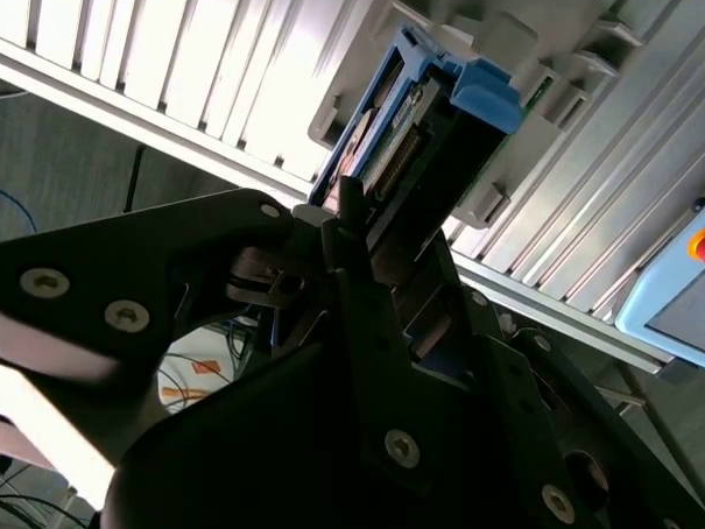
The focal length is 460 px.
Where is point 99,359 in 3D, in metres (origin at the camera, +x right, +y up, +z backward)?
(-0.036, -0.013, -0.065)

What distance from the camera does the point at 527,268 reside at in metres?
0.511

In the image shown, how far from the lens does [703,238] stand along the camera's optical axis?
433mm

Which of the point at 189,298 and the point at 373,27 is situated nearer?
the point at 189,298

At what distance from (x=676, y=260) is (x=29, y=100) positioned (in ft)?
4.937

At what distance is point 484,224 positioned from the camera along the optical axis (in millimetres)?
452

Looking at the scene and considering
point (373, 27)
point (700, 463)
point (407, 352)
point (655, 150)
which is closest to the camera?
point (407, 352)

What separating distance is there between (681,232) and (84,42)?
0.579m

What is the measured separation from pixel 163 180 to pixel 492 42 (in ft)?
4.143

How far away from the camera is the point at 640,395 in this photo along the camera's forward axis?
1.581m

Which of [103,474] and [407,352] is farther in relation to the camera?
[407,352]

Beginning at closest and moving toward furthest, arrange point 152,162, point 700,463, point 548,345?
point 548,345 < point 152,162 < point 700,463

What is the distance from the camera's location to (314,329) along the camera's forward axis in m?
0.100

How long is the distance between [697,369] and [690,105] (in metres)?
0.345

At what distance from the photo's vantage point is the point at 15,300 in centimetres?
6.5

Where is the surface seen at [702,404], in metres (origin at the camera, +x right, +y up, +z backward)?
(1.380, -0.555, -1.812)

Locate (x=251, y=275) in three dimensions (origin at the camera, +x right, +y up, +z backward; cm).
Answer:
(-2.4, -0.3, -10.8)

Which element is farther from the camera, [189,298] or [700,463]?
[700,463]

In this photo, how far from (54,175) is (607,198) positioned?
146.4 centimetres

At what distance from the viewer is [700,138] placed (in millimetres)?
433

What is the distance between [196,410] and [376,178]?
9.5 centimetres

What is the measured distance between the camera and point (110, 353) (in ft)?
0.212

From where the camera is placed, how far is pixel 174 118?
1.423 ft
